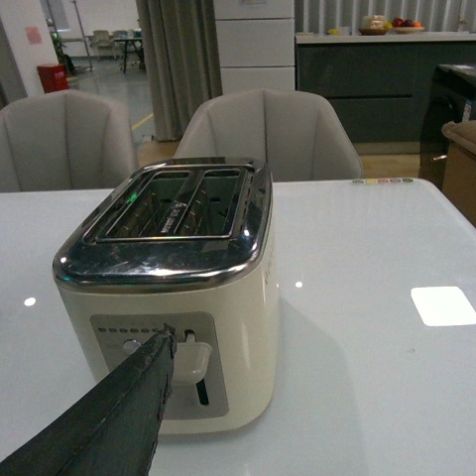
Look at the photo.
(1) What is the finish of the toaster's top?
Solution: Shiny, reflective metal
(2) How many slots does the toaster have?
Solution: Two slots
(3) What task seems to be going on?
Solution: The gripper seems to be reaching for the lever on the toaster.
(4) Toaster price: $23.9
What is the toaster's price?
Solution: The toaster's price is $23.9.
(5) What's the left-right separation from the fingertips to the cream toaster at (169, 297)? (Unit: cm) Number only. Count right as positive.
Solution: -8.5
